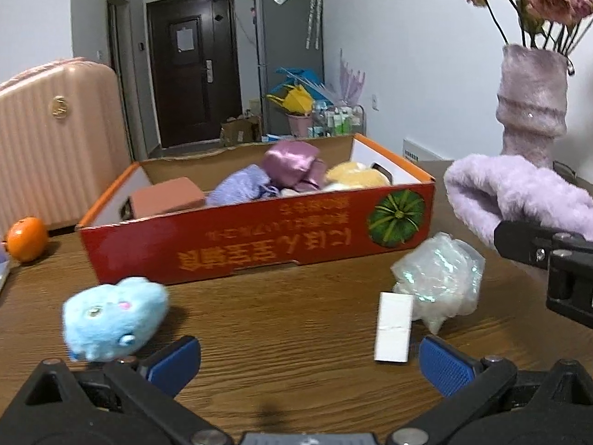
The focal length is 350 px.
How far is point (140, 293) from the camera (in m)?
0.224
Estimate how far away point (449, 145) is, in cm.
111.8
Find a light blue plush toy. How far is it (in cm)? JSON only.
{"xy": [113, 315], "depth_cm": 20.2}
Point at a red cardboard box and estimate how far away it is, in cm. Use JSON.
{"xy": [267, 245], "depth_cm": 29.1}
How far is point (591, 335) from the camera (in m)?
0.204
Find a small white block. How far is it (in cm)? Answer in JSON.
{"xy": [393, 332], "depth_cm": 20.2}
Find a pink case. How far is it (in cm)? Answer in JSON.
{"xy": [32, 149], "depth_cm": 33.2}
